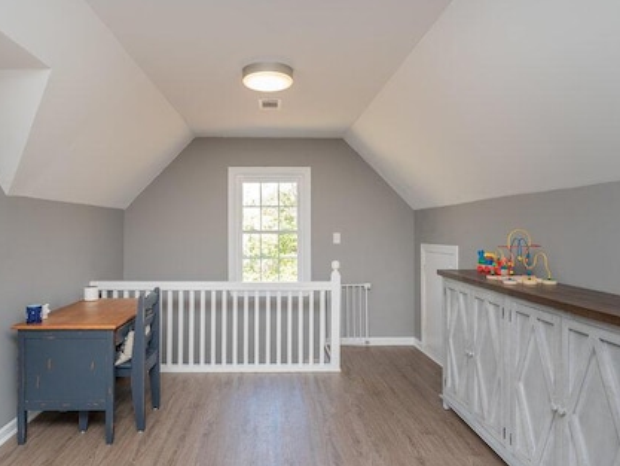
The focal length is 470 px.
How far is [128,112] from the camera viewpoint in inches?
146

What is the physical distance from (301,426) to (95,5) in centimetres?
296

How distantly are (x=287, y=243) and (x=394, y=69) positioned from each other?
115 inches

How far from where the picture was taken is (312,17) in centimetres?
258

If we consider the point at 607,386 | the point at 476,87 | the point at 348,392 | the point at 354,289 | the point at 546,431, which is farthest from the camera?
the point at 354,289

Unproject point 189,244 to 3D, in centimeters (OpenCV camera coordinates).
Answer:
(-150, 14, 571)

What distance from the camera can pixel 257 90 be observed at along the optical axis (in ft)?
11.8

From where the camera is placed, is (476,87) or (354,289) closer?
(476,87)

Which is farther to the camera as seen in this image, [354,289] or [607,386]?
[354,289]

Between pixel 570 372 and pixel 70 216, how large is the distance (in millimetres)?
3823

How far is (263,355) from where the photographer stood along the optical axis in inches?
227

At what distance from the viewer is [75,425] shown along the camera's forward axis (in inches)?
130

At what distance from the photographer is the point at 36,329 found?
115 inches

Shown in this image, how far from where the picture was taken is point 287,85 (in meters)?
3.47

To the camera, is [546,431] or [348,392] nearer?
[546,431]

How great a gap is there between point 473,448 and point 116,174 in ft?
12.5

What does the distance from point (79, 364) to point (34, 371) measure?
292mm

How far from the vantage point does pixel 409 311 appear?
591cm

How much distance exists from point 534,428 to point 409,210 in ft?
12.1

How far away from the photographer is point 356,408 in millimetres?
3742

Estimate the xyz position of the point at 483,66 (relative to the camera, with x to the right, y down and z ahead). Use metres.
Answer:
(0.96, -0.93, 2.65)

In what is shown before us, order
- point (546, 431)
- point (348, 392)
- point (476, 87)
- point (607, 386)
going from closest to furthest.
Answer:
point (607, 386)
point (546, 431)
point (476, 87)
point (348, 392)

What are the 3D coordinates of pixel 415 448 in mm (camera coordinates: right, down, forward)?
(664, 1372, 3097)
